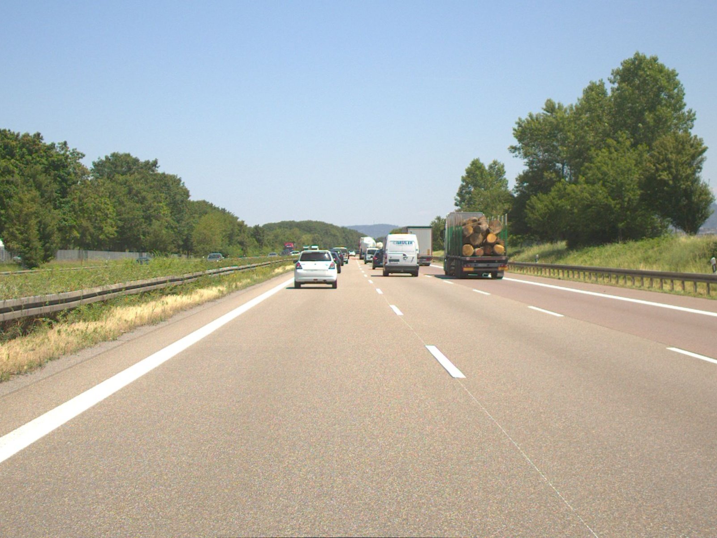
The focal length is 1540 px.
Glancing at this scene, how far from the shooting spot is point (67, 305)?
26587 millimetres

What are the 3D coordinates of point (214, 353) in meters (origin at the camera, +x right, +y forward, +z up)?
(-2.09, 22.37, -1.22)

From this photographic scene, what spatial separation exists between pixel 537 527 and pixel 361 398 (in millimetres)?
7174

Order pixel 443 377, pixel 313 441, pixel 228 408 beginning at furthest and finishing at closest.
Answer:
pixel 443 377 → pixel 228 408 → pixel 313 441

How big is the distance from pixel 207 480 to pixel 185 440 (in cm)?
206

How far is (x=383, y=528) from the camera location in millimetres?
8367

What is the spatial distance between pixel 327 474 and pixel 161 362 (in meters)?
10.1

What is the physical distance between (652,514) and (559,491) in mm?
803

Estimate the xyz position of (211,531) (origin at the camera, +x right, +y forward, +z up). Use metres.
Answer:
(-0.80, 8.37, -1.42)

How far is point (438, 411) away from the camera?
47.1ft

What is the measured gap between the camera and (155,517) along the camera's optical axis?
8765mm

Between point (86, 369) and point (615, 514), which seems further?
point (86, 369)

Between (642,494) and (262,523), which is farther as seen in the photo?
(642,494)

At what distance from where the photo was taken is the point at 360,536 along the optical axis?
8.16 meters

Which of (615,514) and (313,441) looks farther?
(313,441)

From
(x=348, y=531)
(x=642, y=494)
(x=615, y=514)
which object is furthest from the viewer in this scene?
(x=642, y=494)

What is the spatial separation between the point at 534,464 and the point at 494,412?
3.39m

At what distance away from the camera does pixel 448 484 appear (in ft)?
32.6

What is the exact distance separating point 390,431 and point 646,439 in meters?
2.09

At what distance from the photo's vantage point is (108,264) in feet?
114

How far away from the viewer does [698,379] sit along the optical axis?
18.3 metres

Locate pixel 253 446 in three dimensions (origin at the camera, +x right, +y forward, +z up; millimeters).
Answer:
(-806, 11827, -1359)

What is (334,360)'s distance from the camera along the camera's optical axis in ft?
67.6
